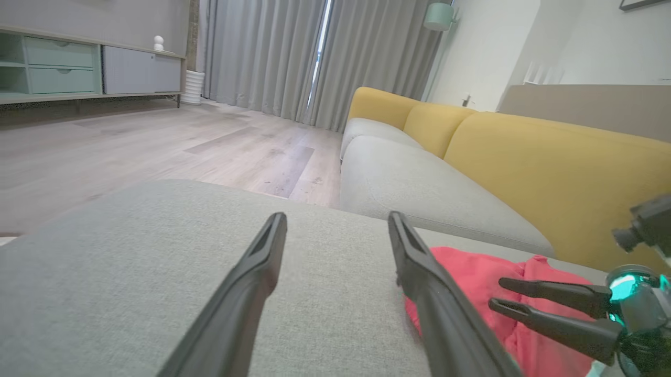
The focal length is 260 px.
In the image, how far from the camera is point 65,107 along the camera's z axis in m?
1.756

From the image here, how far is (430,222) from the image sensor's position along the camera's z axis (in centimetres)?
63.2

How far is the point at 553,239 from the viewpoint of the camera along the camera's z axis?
74.3cm

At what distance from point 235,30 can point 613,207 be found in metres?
3.947

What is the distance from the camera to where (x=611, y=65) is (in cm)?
122.0

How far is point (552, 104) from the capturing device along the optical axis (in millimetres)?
1257

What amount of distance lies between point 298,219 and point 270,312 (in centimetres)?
18.4

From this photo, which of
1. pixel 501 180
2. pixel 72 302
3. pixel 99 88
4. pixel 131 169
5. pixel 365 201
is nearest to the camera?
pixel 72 302

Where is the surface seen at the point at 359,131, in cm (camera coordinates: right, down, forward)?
(16.8, -47.6, 178.3)

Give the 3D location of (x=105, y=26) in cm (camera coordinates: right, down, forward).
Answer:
(-177.7, -134.4, 186.3)

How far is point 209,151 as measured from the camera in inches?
65.38

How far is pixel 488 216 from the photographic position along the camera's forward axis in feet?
2.293

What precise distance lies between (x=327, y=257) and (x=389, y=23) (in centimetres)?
372.4

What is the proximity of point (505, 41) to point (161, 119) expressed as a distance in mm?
2696

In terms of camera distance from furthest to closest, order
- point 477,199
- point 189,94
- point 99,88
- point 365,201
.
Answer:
point 189,94 → point 99,88 → point 477,199 → point 365,201

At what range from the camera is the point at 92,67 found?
1532 millimetres

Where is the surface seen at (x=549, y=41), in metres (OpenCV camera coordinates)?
(1.349, -1.001, 1.537)

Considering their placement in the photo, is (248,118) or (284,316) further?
(248,118)

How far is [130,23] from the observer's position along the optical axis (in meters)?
2.077

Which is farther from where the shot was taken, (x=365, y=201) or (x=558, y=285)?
(x=365, y=201)

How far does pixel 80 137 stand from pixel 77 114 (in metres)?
0.538

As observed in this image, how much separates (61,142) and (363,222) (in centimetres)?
169.9

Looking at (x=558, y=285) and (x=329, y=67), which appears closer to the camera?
(x=558, y=285)
